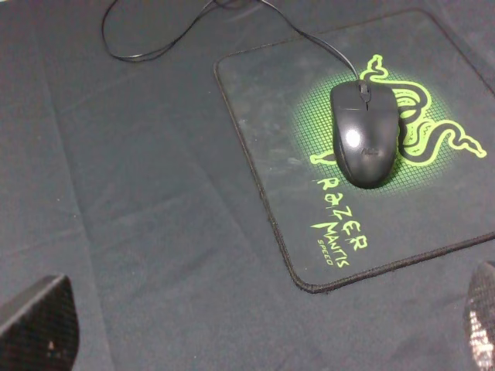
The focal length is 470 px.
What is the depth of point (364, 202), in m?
0.396
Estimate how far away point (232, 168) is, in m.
0.424
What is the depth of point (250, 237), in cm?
38.6
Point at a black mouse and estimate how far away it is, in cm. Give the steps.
Position in the image: (363, 134)
Endpoints: (333, 136), (397, 132)
Apparent size = √((397 - 333)² + (136 - 132)²) = 64 px
Physical size ≈ 5.3 cm
Depth = focal length × physical size / apparent size = 470 × 5.3 / 64 = 38.9 cm
